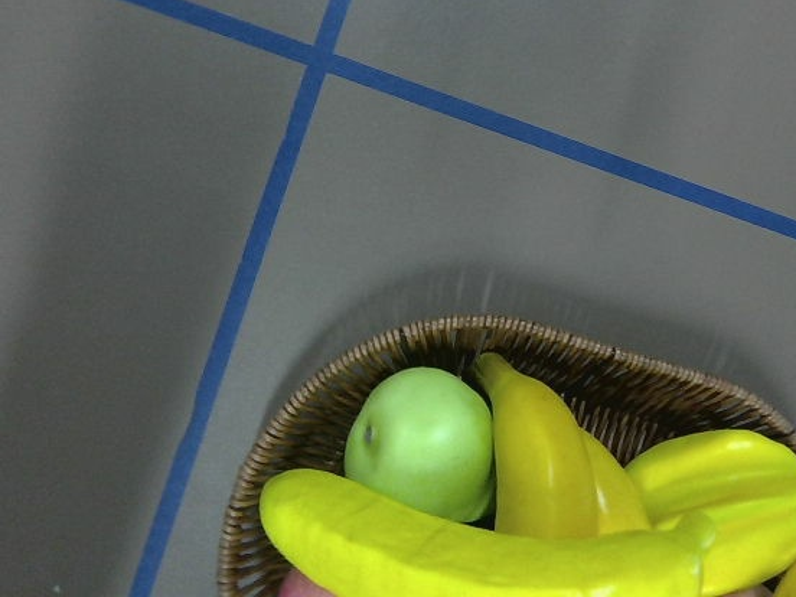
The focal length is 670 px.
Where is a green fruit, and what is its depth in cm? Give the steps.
Location: (421, 439)
Edges: (362, 409), (491, 467)
Span in the image = sqrt((491 - 362)^2 + (467 - 409)^2) = 141 px
Real span: about 6.5 cm
Distance = focal length * real span / span in the image = 670 * 6.5 / 141 = 30.9 cm
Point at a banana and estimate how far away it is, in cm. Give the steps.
Location: (545, 488)
Edges: (494, 451), (581, 439)
Span in the image = sqrt((581 - 494)^2 + (451 - 439)^2) = 88 px
Real span: about 3.7 cm
Distance = focal length * real span / span in the image = 670 * 3.7 / 88 = 28.2 cm
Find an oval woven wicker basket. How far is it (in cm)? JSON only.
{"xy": [639, 401], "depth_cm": 34.8}
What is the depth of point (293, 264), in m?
0.34
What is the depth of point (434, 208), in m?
0.35
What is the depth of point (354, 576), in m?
0.25
